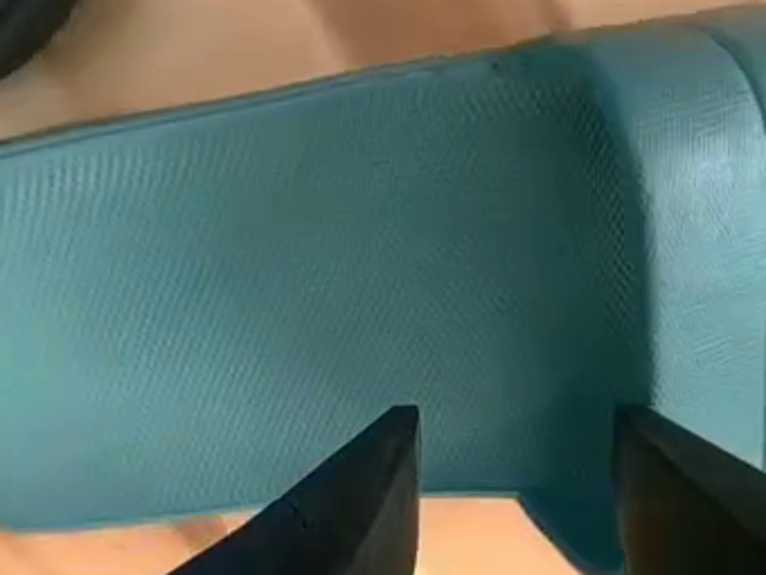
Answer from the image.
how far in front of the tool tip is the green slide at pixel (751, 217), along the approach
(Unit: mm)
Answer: 19 mm
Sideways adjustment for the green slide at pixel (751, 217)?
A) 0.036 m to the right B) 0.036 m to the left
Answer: A
